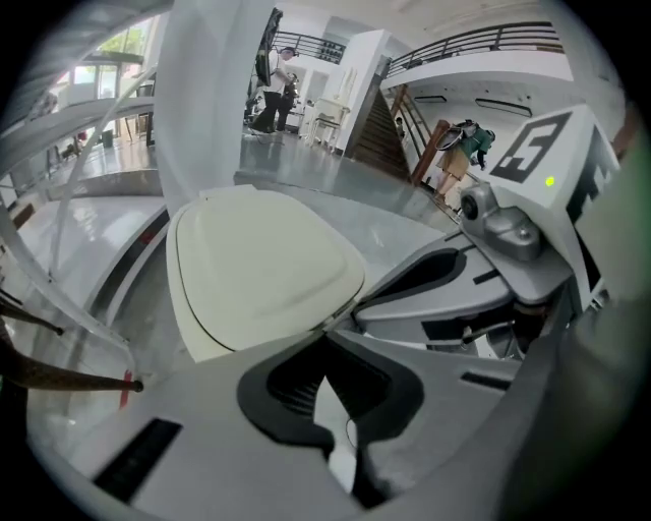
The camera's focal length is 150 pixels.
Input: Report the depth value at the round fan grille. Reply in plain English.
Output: I can't see the round fan grille here.
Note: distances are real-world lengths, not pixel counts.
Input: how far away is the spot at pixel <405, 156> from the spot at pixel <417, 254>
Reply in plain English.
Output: I get 360.3cm.
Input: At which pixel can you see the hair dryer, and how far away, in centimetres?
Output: I can't see the hair dryer here.
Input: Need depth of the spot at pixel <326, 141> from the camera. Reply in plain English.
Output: Somewhere near 218.4cm.
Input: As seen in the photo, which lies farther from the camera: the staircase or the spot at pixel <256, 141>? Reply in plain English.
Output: The staircase, by depth.
